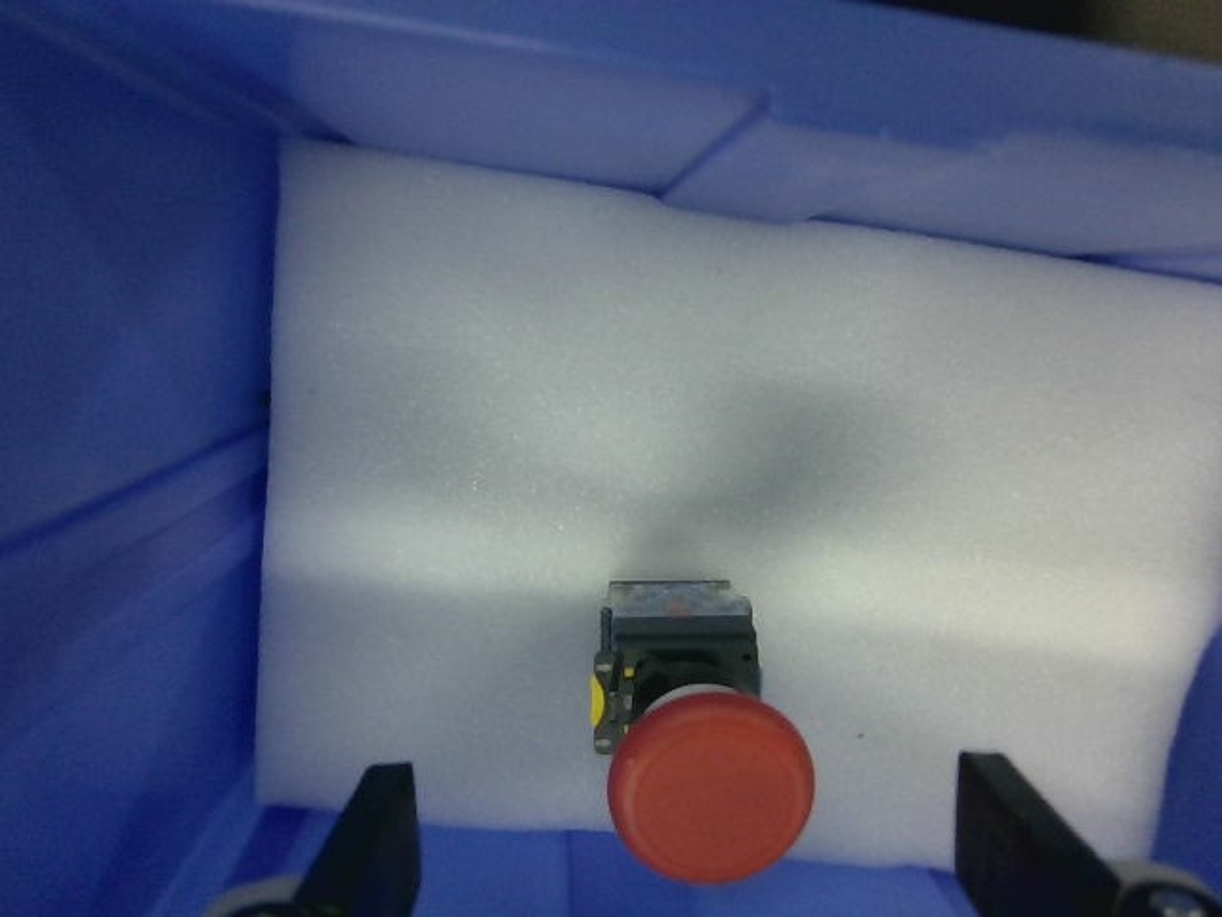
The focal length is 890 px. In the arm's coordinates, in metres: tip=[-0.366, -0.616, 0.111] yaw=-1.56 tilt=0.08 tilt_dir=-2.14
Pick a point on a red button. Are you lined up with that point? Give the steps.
Red button: pixel (705, 772)
Going straight down, the gripper lands at: (680, 778)
Error right in the image ≈ 0.005 m
Error up in the image ≈ 0.001 m
Image right, in the arm's axes = (cos(yaw), sin(yaw)) = (cos(-1.56), sin(-1.56)) = (0.011, -1.000)
Image up, in the arm's axes = (-sin(yaw), cos(yaw)) = (1.000, 0.011)
Move = error right · image right + error up · image up = 0.005 · (0.011, -1.000) + 0.001 · (1.000, 0.011) = (0.001, -0.005) m
Goal = tip + move = (-0.366, -0.616) + (0.001, -0.005) = (-0.365, -0.621) m
Distance to move = √(0.001² + (-0.005)²) = 0.005 m
Lined up (within 0.02 m)? 0.005 < 0.02, so yes
